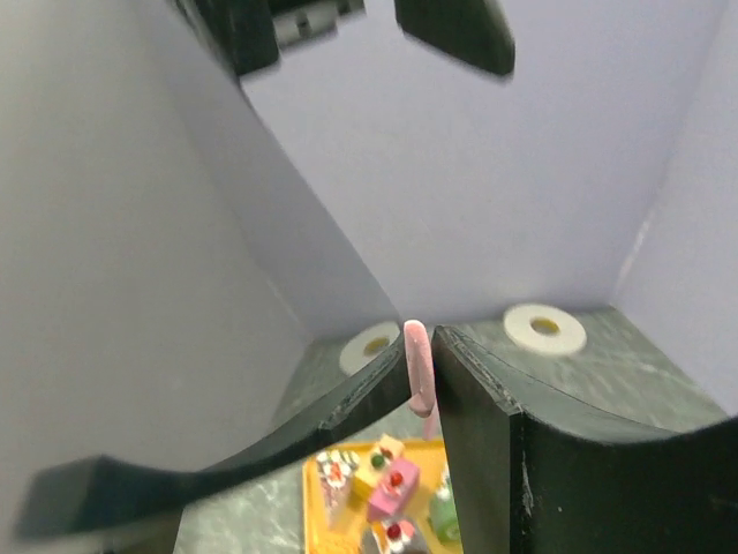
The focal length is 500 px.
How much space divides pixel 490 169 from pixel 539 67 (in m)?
0.139

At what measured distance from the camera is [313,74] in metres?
0.583

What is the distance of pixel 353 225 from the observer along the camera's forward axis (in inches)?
27.48

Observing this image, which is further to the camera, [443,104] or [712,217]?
[712,217]

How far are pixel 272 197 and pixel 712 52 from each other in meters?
0.608

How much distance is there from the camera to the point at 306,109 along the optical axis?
0.602 metres

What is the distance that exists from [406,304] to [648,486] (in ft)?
2.431

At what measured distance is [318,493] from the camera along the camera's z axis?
1.709 feet

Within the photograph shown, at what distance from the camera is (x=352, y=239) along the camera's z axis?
27.92 inches

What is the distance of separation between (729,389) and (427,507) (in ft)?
1.449

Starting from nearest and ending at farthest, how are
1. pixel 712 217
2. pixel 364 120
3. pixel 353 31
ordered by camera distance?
pixel 353 31, pixel 364 120, pixel 712 217

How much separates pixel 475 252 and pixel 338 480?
40.6 cm

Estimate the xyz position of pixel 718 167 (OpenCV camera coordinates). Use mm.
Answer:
(457, -143, 672)

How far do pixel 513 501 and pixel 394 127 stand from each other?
1.978 ft

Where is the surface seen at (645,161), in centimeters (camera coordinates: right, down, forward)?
(40.3, -17.0, 74.9)

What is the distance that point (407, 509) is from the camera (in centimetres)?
51.8

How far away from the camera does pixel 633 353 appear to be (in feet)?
2.488

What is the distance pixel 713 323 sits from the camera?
69.0 centimetres

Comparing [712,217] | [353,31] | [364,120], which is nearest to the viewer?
[353,31]

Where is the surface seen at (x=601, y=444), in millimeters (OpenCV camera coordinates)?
(26, 19, 58)

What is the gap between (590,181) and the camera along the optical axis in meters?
0.748

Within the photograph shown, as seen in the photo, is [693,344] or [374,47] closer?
[374,47]
